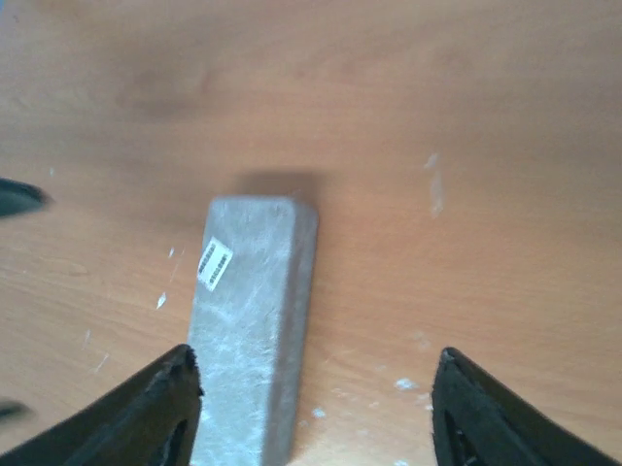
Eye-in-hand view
Is pixel <141, 72> more distant from the camera than 20cm?
Yes
Is pixel <76, 376> more in the foreground than pixel <57, 154>?
Yes
Estimate, in the real 3D scene, the distance from pixel <57, 154> to pixel <141, 72>. Tell me briefly.
About 13.6cm.
